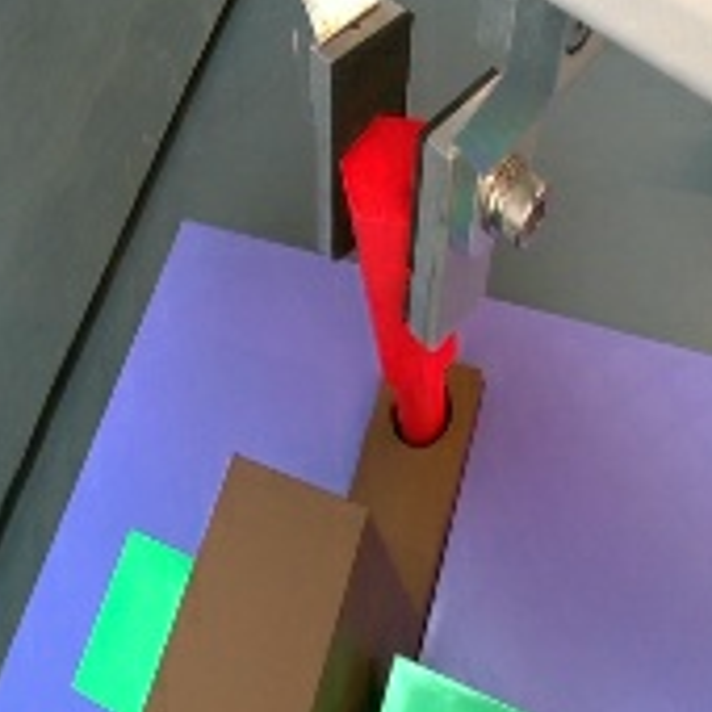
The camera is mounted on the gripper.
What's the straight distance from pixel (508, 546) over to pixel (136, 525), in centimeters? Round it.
12 centimeters.
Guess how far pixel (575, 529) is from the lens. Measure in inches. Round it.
7 inches.
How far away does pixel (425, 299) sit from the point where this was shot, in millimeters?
133 millimeters.
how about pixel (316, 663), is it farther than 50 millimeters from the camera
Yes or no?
Yes.
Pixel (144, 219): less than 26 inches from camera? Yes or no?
Yes.
